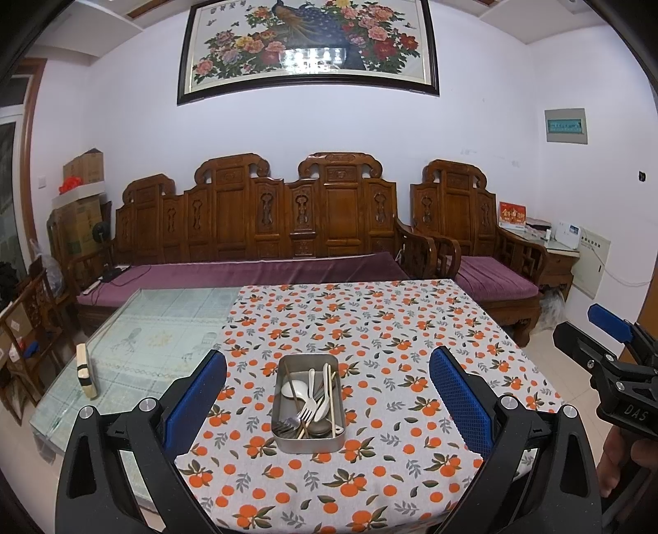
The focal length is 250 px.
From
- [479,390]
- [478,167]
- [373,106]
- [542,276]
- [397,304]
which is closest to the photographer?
[479,390]

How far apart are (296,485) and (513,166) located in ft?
7.341

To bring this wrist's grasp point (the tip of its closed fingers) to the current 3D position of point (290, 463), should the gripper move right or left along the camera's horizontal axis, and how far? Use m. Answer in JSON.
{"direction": "left", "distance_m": 0.062}

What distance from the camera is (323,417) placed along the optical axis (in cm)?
40.6

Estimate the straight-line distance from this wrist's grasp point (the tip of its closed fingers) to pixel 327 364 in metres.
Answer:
0.422

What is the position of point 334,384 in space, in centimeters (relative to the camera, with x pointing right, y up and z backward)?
(1.4, -22.2, -50.6)

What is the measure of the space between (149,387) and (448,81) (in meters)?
2.242

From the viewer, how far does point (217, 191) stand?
4.815ft

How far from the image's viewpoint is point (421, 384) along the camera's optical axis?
491 millimetres

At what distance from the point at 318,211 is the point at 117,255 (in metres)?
1.634

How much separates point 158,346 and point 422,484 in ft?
2.374

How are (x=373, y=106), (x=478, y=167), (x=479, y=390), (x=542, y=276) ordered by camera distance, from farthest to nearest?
(x=478, y=167) > (x=373, y=106) > (x=542, y=276) > (x=479, y=390)

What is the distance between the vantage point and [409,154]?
1.461 metres

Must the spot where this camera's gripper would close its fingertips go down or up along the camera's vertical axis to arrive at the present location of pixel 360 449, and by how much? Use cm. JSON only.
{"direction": "down", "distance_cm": 25.6}

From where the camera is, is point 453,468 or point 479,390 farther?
point 453,468

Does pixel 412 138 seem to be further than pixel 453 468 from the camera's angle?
Yes

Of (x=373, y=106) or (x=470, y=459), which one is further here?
(x=373, y=106)

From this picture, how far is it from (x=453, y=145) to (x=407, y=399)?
66.37 inches

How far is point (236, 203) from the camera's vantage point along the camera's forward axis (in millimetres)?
1490

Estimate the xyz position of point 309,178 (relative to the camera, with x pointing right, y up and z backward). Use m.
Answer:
(-0.116, 0.631, -1.488)

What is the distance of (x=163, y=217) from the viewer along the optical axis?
147.7cm

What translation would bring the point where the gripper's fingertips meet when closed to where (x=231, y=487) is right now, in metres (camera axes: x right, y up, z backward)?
(-0.154, -0.296, -0.147)

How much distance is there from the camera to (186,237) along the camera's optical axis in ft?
4.953

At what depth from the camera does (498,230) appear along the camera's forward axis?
1508mm

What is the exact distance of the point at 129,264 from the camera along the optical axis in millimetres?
1506

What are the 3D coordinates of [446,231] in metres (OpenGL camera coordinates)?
(0.800, 0.326, -1.572)

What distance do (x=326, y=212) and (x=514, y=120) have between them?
1740 millimetres
